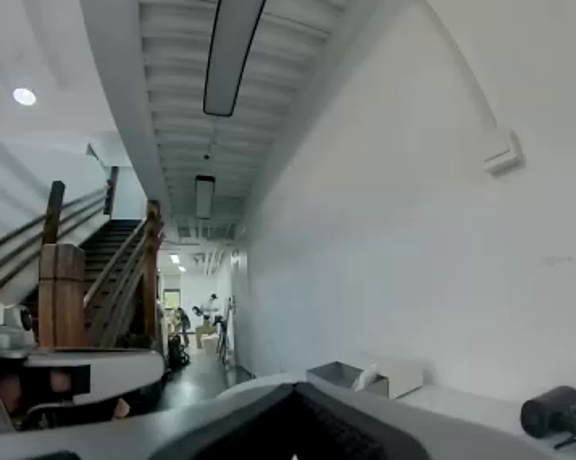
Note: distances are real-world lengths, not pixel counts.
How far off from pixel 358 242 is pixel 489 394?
0.71 meters

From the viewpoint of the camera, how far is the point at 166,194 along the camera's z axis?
3.14 metres

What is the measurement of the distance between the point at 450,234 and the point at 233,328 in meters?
3.77

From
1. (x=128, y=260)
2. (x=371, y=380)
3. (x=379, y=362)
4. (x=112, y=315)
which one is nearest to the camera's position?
(x=371, y=380)

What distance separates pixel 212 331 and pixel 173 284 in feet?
3.59

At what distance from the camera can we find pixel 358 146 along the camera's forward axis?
1049mm

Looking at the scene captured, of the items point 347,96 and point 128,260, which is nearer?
point 347,96

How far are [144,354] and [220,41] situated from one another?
1.39 metres

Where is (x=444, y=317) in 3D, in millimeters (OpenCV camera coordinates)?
(441, 237, 585)

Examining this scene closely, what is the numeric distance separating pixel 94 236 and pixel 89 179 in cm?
122.9

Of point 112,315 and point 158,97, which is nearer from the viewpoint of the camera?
point 112,315

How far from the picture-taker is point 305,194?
157.9 cm

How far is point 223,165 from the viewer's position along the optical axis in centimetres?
285.4

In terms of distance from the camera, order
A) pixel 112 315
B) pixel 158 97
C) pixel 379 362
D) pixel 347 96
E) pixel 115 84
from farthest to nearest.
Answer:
pixel 158 97 → pixel 112 315 → pixel 115 84 → pixel 347 96 → pixel 379 362

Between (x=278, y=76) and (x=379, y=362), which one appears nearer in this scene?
(x=379, y=362)

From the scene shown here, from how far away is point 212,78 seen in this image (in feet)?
4.19

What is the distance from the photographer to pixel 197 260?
432.5cm

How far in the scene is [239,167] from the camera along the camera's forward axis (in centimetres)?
292.1

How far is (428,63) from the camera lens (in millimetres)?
677

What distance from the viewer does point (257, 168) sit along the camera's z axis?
2.97m

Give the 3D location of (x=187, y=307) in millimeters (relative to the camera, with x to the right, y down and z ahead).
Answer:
(-1764, 1330, 3962)

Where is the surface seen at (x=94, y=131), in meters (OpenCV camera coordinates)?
(-3.331, -1.782, 3.519)

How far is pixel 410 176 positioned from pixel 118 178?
19.478ft
